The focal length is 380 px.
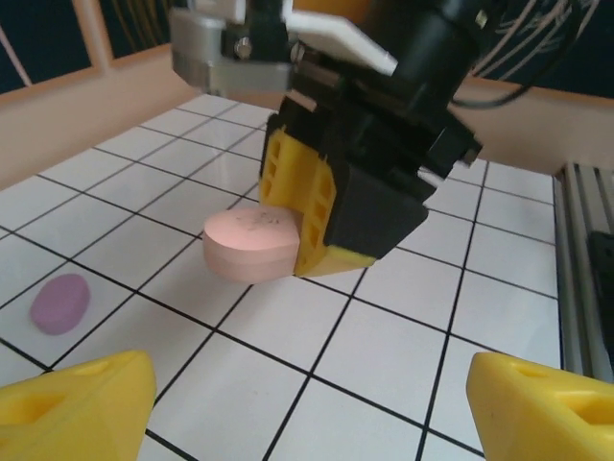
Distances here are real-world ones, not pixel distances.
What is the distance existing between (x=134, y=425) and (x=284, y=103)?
0.542ft

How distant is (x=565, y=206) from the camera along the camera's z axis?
54.9cm

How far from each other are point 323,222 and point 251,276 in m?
0.043

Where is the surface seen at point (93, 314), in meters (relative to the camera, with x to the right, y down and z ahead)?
(-0.206, 0.079, 0.366)

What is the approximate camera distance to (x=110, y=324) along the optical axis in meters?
0.359

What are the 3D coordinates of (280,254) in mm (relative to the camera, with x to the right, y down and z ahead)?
(-12, 10, 181)

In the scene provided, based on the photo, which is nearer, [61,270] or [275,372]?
[275,372]

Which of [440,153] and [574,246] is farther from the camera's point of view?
[574,246]

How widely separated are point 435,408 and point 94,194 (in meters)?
0.493

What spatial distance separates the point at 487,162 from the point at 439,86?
538 mm

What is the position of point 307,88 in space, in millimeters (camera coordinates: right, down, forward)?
(1, -69, 183)

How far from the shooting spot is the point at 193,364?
0.330m

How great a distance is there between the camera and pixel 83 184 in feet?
1.772

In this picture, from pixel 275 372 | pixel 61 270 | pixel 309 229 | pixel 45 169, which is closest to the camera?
pixel 309 229

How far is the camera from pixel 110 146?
63.0 centimetres

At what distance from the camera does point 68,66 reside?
1.869 feet

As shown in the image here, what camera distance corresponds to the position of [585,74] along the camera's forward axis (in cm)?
57.4

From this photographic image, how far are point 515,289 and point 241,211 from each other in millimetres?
348

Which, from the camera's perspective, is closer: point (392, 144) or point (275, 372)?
point (392, 144)

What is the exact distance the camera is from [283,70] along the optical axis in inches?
5.32

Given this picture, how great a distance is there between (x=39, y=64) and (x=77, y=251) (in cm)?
29.9

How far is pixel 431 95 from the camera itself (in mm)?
138

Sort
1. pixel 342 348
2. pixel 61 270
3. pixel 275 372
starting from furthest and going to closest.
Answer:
pixel 61 270 > pixel 342 348 > pixel 275 372
